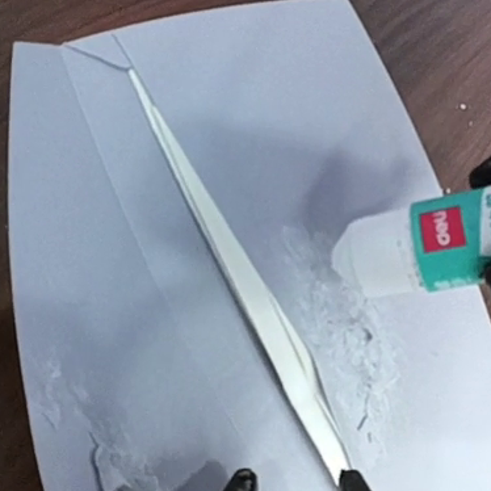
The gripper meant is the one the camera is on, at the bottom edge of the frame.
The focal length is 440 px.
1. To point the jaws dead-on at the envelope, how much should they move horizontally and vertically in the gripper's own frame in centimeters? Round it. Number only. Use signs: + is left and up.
[4, 1]
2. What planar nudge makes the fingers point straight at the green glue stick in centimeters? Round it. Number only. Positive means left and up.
[-3, 5]
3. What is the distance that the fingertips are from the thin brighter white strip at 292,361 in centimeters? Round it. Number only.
4
